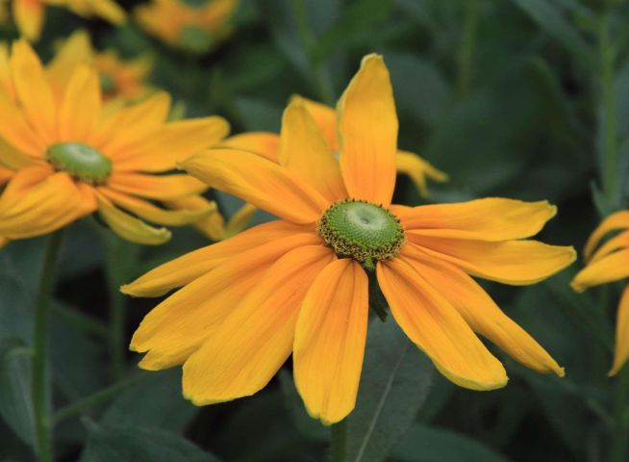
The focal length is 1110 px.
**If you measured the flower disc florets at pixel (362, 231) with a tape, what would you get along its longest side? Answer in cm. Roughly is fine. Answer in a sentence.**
Along its longest axis, the flower disc florets at pixel (362, 231) measures 2cm.

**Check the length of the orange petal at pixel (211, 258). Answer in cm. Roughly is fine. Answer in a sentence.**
Tip to tip, the orange petal at pixel (211, 258) measures about 5cm.

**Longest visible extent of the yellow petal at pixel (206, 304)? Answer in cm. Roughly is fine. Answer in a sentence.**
The maximum extent of the yellow petal at pixel (206, 304) is roughly 5cm.

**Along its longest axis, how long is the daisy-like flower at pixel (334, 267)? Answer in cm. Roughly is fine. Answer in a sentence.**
At its longest, the daisy-like flower at pixel (334, 267) measures roughly 10cm.

